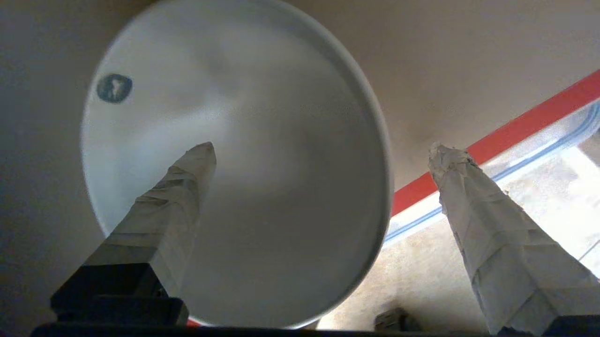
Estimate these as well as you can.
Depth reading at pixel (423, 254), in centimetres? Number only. 65.2
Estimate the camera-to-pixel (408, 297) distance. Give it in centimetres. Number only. 67.9
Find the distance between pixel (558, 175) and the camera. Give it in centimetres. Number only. 54.6
